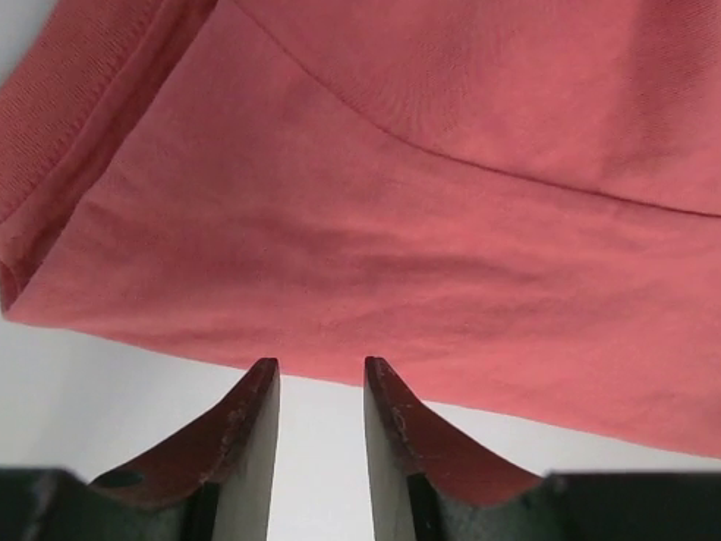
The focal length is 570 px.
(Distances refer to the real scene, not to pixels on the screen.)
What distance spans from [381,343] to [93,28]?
12.0 cm

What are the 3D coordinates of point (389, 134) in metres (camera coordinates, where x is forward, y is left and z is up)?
(0.158, -0.008, 0.037)

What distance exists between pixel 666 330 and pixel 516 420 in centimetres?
6.9

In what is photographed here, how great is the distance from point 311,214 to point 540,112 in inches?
2.82

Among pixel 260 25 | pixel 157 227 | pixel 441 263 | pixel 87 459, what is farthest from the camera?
pixel 87 459

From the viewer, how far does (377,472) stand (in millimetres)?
110

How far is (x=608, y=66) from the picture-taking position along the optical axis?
16.5 centimetres

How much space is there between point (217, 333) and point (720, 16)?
0.537 feet

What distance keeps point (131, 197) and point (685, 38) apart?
6.09 inches

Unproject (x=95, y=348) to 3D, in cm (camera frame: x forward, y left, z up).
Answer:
(18.6, 9.0, -2.6)

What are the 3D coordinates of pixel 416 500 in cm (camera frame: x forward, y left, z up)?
(6.4, -0.6, -2.6)

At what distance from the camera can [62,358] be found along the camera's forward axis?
0.614ft

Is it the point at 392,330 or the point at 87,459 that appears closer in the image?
the point at 392,330

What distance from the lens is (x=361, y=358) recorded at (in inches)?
7.30

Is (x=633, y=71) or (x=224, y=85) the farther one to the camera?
(x=633, y=71)

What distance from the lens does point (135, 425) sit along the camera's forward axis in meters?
0.207

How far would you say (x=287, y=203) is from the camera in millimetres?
159

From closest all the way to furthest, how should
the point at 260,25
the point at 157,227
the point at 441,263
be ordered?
the point at 260,25
the point at 157,227
the point at 441,263

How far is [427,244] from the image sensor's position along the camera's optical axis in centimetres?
17.5

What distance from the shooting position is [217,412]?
101mm

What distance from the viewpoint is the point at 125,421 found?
0.205 metres

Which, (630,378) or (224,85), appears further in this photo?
(630,378)
